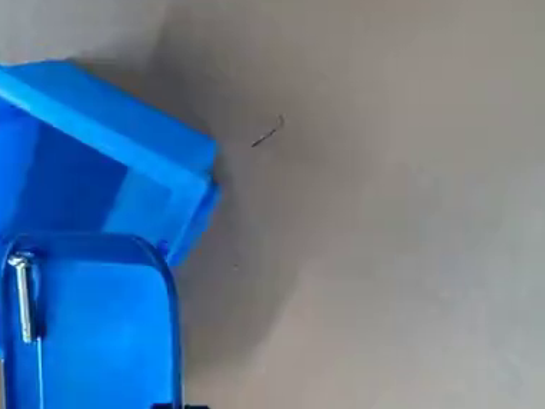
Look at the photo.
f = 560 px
### What's the distance from my viewpoint to the tray at <93, 361>? Use centimetres.
17.0 cm, roughly.

### How far does the box at <26, 175> lie from the point of view of this shot? Use centimetres.
I'd say 28.9 cm.

### Estimate the distance from the camera to the spot at <514, 351>. Use centimetres.
The depth is 28.4 cm.

### Find the distance between the spot at <0, 376> and the camera. Use centimetres.
That's 35.1 cm.

